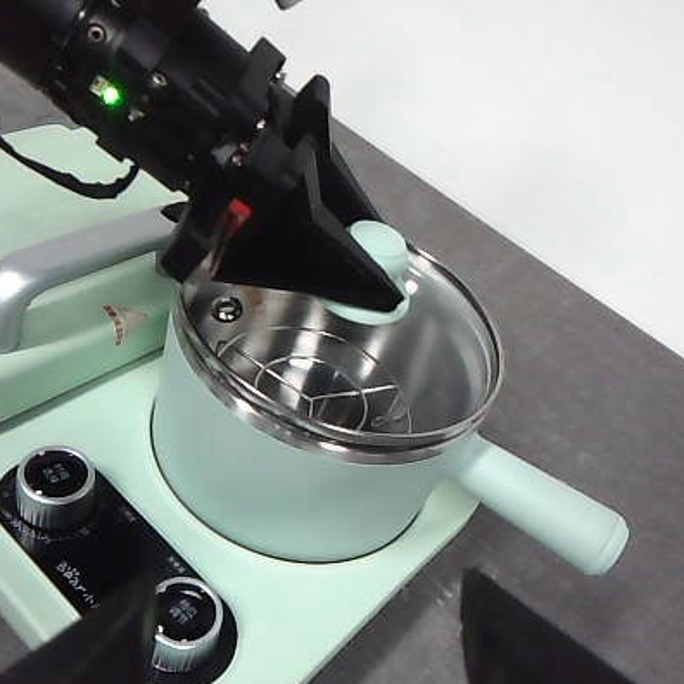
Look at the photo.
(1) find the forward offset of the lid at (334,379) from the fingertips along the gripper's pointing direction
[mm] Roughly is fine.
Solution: The along-axis distance from the fingertips to the lid at (334,379) works out to 282mm.
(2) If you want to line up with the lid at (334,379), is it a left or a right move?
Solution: Aligning the TCP with the lid at (334,379) requires a shift to the right.
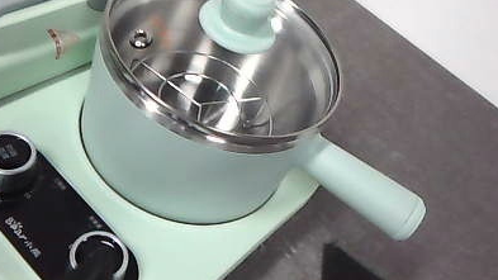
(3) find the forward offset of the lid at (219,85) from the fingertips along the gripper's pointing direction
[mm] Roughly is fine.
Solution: The along-axis distance from the fingertips to the lid at (219,85) works out to 284mm.
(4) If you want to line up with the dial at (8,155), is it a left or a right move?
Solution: Aligning the TCP with the dial at (8,155) requires a shift to the left.
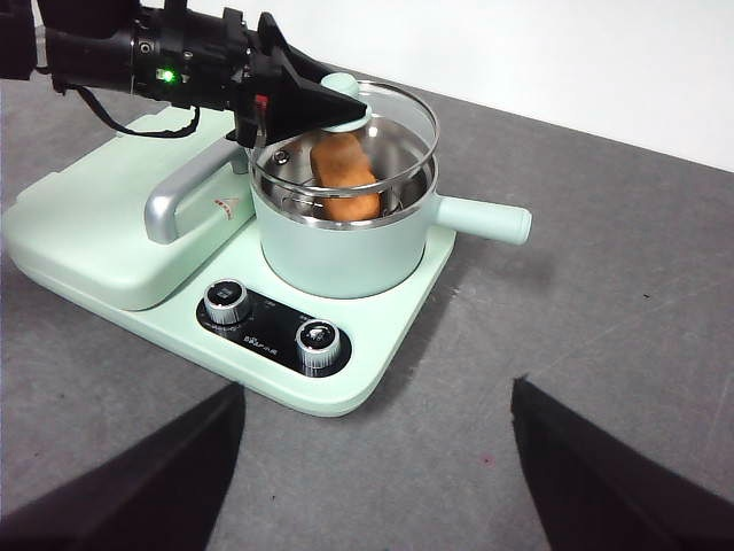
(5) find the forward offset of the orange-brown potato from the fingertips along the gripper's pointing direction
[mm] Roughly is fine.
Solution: The along-axis distance from the fingertips to the orange-brown potato works out to 325mm.
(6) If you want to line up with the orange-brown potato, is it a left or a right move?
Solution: Aligning the TCP with the orange-brown potato requires a shift to the left.
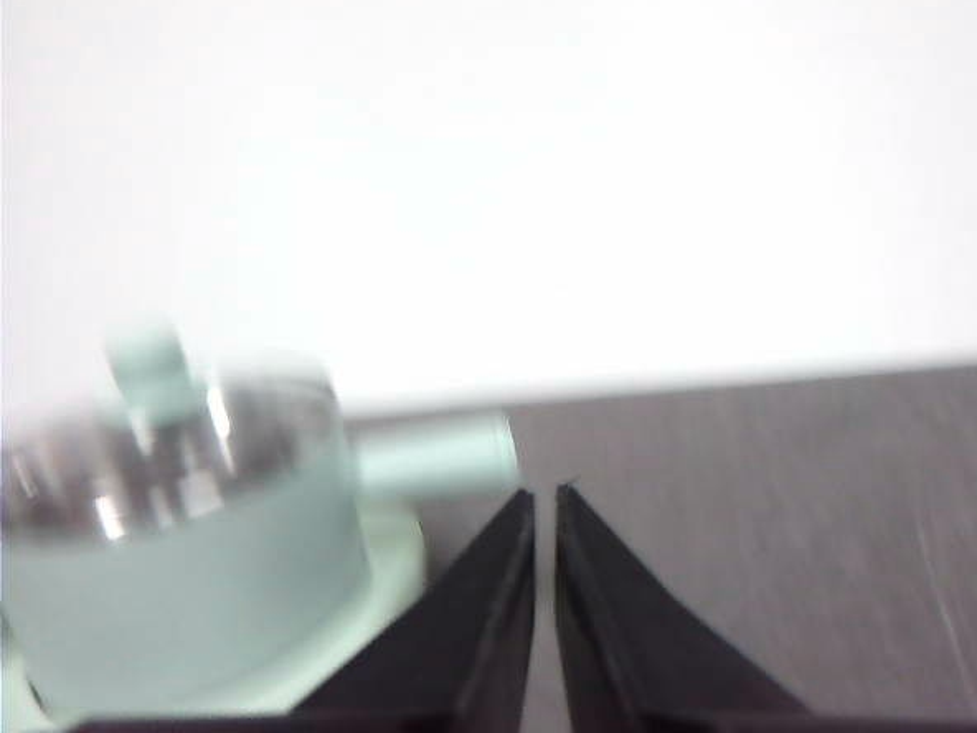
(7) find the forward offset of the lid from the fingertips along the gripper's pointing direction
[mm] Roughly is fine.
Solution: The along-axis distance from the fingertips to the lid works out to 204mm.
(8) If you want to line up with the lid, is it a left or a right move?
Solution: Aligning the TCP with the lid requires a shift to the left.
